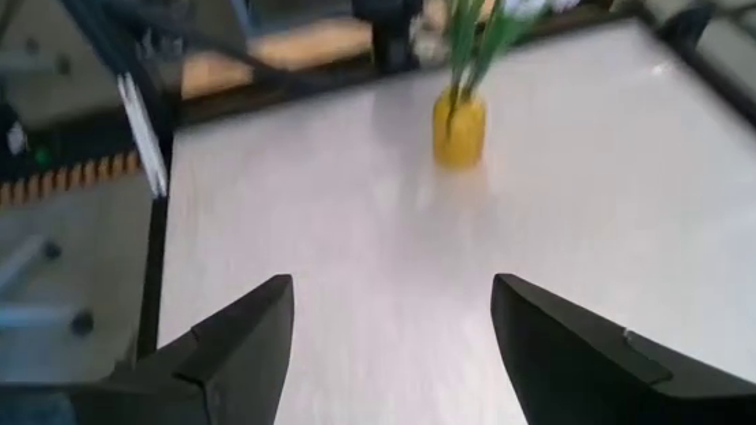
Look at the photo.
How far forward until the jaws are level with the yellow vase? [cm] No need to be exact.
Answer: 41 cm more.
Horizontal alignment with the yellow vase requires moving which way, left or right?
Answer: Should be right.
